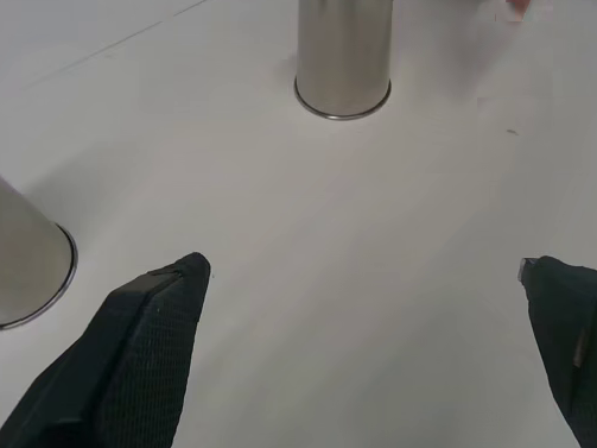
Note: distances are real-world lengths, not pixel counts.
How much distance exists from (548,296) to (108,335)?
76 mm

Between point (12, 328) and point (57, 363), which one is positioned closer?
point (57, 363)

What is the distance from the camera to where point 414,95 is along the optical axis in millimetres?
306

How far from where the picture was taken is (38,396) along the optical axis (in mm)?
60

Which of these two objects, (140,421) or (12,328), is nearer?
(140,421)

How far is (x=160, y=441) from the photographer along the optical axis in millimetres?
75

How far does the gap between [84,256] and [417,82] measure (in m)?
0.230

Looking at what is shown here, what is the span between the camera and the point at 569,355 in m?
0.077

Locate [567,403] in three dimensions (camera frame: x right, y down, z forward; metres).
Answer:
(0.047, 0.031, 0.078)

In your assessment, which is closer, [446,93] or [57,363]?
[57,363]

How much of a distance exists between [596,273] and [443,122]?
228mm

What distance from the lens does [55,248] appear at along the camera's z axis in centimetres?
23.2

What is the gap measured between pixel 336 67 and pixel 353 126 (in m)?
0.040

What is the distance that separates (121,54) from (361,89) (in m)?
0.176

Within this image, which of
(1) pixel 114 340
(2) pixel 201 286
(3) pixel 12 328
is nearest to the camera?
(1) pixel 114 340

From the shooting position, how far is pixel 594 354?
7.0 cm

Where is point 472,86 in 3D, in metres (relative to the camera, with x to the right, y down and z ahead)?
(0.116, -0.092, 0.305)

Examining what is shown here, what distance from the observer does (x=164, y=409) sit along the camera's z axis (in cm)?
7.6

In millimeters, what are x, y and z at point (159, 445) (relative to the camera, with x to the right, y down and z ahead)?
(-22, 35, 74)

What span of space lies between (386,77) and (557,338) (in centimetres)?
24.1

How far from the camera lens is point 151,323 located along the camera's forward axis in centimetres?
7.3

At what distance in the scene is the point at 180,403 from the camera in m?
0.085

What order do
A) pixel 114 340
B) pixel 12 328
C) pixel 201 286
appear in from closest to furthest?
pixel 114 340
pixel 201 286
pixel 12 328
